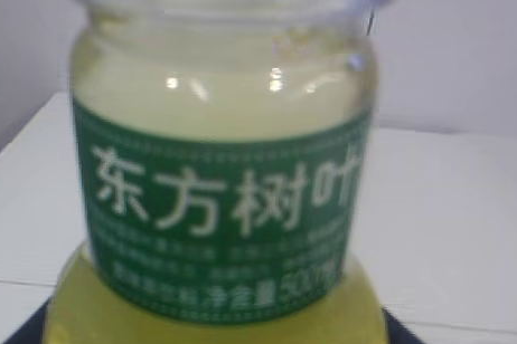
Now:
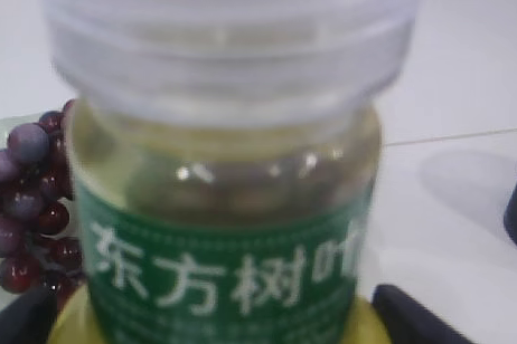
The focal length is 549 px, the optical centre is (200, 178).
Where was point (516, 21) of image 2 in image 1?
out of view
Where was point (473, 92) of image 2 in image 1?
out of view
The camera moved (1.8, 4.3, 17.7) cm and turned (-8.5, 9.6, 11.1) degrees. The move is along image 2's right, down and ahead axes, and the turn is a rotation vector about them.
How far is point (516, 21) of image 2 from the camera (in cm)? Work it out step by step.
Same point in image 1: out of view, so can't triangulate
Depth: about 63.6 cm
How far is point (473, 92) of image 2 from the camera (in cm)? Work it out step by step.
Same point in image 1: out of view, so can't triangulate
Depth: about 47.9 cm
